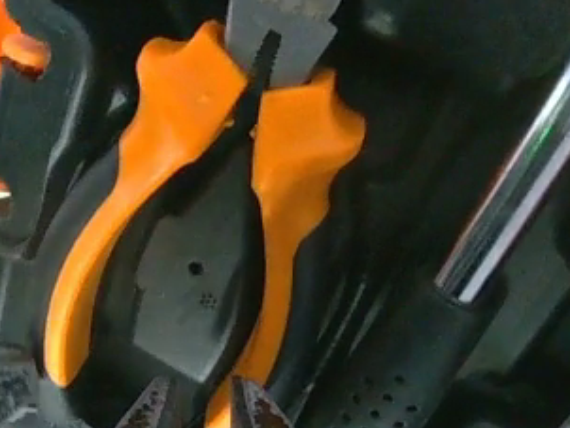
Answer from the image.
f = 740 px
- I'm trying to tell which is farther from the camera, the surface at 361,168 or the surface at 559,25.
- The surface at 361,168
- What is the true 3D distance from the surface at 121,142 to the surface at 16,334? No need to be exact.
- 5 cm
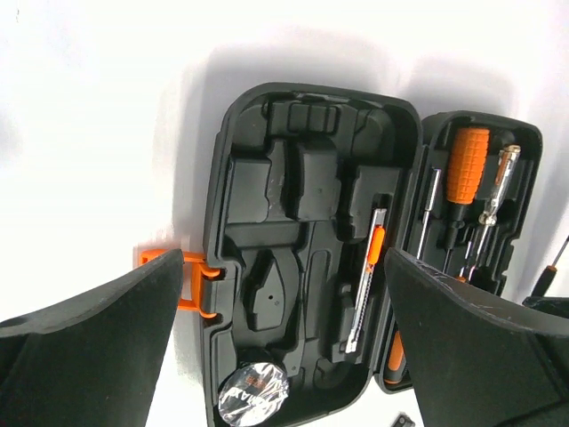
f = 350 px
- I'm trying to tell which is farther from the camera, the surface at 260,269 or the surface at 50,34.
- The surface at 260,269
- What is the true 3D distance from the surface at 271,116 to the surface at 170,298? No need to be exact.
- 11 cm
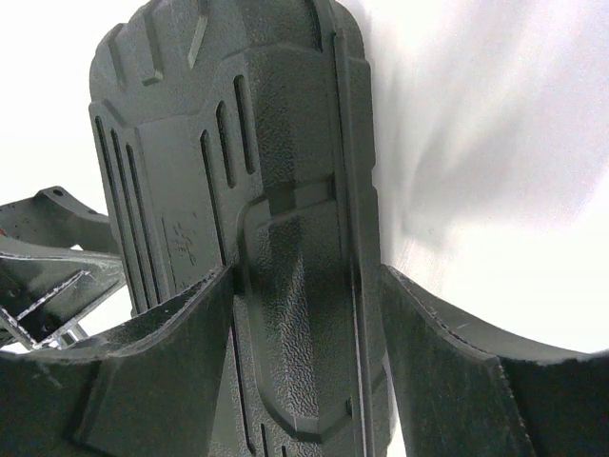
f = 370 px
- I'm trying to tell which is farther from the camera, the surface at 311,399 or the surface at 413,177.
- The surface at 413,177
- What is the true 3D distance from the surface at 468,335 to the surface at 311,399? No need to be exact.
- 8 cm
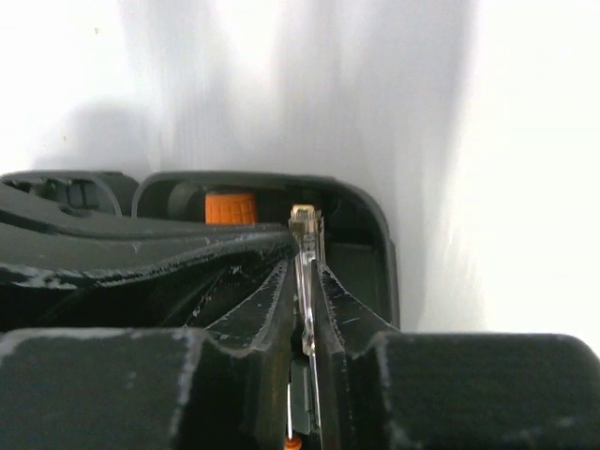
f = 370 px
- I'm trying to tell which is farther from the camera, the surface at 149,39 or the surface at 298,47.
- The surface at 149,39
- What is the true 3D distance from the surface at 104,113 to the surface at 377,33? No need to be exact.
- 19 cm
